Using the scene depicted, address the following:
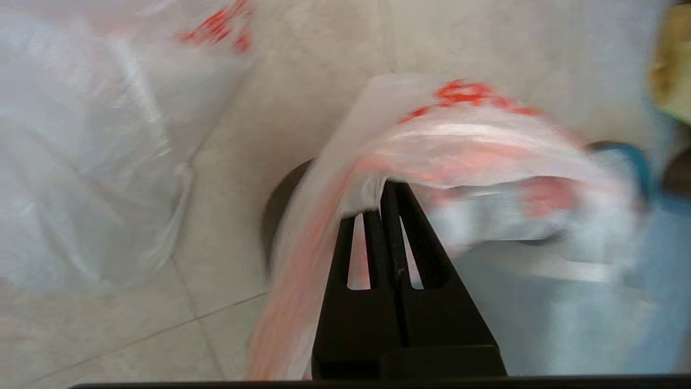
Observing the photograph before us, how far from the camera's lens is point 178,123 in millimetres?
287

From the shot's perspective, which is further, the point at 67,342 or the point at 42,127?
the point at 67,342

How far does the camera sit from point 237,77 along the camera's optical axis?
1.061ft

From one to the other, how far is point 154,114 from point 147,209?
0.286ft

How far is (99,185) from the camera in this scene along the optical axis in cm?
25.8

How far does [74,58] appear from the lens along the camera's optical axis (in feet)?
0.755

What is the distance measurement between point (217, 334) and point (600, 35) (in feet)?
2.253

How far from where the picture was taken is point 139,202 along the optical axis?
0.963ft

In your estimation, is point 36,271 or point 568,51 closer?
point 36,271

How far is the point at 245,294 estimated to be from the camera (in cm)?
43.8

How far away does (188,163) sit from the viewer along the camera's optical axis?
0.355 metres

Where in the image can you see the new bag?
[459,129]

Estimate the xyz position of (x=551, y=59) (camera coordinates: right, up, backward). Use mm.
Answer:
(299, 200, -498)

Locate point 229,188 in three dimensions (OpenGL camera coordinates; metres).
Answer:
(-0.132, 0.011, -0.400)

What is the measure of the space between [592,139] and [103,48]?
656mm

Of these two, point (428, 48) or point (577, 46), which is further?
point (577, 46)

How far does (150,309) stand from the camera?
0.404m
